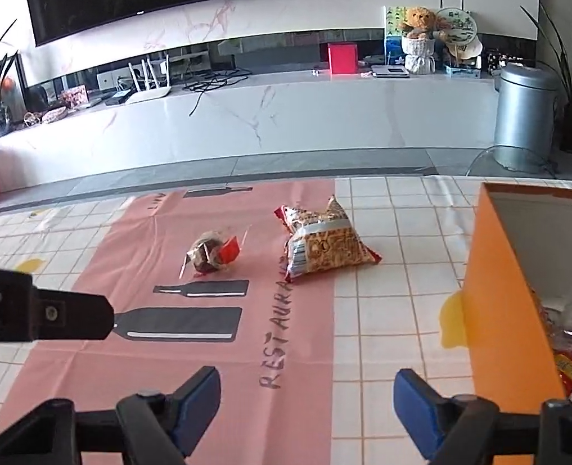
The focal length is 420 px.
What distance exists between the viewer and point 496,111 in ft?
5.210

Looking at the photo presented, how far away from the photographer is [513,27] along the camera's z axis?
1.591m

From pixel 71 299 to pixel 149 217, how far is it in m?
0.419

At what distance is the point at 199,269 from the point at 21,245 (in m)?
0.334

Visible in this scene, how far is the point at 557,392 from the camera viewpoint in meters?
0.140

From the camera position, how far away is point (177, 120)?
67.97 inches

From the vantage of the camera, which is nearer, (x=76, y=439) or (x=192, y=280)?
(x=76, y=439)

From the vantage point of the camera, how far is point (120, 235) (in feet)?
1.702

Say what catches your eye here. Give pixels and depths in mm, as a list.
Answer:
- orange box (505, 325): 218 mm
- tabletop (370, 359): 314 mm

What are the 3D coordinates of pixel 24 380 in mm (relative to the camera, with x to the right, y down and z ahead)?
(-249, 131, 323)

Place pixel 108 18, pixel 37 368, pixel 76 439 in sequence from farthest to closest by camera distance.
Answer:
pixel 108 18 → pixel 37 368 → pixel 76 439

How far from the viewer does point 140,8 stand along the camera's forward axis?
1.596 meters

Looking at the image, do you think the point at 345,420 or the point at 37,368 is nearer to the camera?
the point at 345,420

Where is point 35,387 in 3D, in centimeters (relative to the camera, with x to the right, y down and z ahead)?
(-23.0, 13.3, 31.5)

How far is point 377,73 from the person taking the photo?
162.0 cm

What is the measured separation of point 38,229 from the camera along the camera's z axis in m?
0.575

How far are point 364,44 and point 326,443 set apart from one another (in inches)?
73.08

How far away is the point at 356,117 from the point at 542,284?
1446 mm
